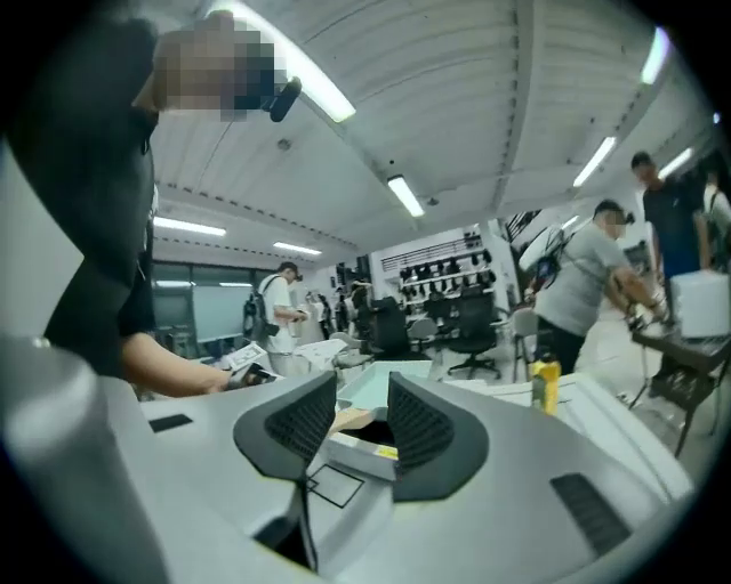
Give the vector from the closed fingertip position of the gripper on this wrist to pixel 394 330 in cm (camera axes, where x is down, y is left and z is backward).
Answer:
(47.1, -35.9, -199.6)

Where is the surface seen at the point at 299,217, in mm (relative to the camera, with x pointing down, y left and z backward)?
(-1317, 1229, -2906)

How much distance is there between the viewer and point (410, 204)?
2406 mm

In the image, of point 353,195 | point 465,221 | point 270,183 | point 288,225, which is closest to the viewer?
point 270,183

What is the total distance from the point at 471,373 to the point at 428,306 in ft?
4.77

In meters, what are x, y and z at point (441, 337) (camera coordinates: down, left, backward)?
(0.846, -1.305, -2.792)

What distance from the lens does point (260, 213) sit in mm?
2497

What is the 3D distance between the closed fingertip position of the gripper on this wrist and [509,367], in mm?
2826

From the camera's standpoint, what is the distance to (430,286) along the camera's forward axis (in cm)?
338.4

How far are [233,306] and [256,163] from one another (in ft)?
11.47

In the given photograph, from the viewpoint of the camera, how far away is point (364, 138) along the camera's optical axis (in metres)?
1.52

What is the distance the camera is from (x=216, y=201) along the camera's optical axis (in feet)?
6.06

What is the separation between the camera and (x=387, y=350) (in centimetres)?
202.3

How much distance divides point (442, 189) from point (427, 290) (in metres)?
1.95

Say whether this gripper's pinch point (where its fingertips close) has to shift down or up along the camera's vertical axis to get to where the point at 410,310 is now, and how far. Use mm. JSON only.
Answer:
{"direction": "down", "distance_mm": 417}

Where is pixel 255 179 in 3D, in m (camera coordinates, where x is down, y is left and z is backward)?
(-1.414, 1.440, -1.766)

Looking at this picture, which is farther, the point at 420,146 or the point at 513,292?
the point at 513,292

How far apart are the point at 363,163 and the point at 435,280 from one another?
2.50 meters

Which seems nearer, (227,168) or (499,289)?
(227,168)

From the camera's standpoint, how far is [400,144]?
1.64 m

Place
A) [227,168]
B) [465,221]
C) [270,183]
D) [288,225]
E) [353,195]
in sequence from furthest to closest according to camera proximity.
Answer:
1. [465,221]
2. [288,225]
3. [353,195]
4. [270,183]
5. [227,168]

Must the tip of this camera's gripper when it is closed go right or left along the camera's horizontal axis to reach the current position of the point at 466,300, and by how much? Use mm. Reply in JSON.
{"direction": "right", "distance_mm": 1374}

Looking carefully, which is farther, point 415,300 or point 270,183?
point 415,300

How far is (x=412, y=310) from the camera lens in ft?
11.53

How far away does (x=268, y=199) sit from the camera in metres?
2.21

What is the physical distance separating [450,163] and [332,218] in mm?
2242

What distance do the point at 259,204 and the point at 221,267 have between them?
2.42m
